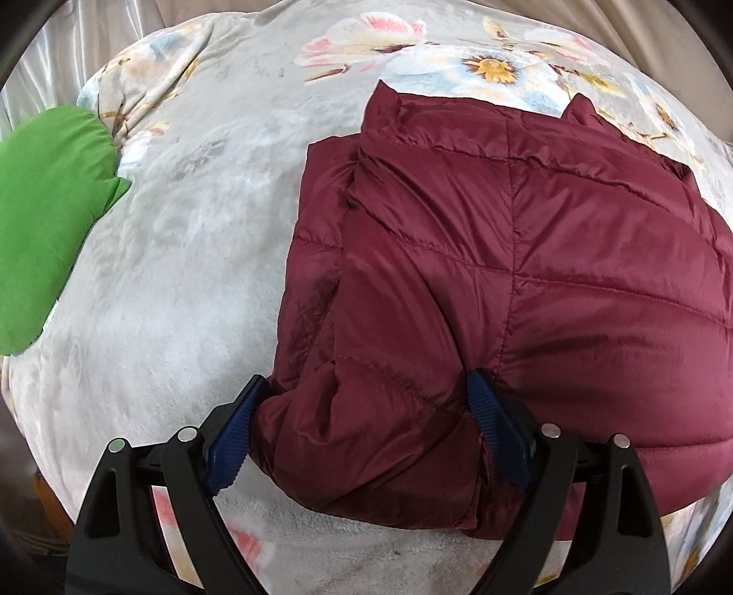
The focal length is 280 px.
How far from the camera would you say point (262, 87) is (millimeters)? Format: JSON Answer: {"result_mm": 273}
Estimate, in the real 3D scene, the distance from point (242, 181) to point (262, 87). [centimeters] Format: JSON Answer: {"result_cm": 20.4}
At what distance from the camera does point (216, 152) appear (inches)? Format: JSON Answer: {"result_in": 8.8}
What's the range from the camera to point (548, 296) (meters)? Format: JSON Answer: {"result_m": 0.101}
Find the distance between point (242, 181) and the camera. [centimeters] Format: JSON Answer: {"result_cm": 19.5}
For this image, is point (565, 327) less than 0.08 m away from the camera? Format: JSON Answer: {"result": false}
